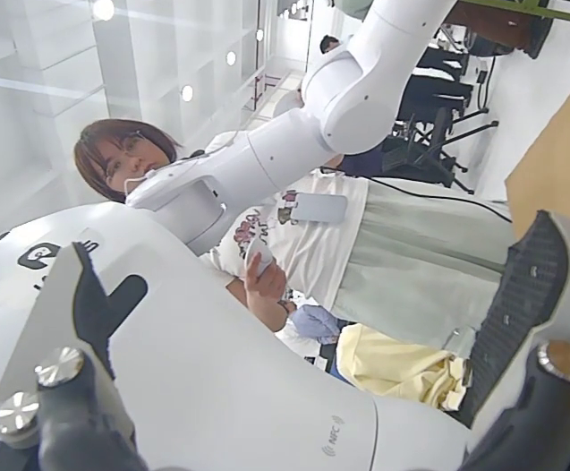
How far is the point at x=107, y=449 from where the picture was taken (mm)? 66 millimeters
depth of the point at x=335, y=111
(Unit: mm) 496 millimeters
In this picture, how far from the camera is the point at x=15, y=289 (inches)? 13.6 inches
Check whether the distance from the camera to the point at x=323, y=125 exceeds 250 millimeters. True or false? true
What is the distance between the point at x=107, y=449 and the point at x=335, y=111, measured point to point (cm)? 47.2 centimeters
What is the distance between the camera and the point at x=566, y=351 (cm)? 7.2 centimeters
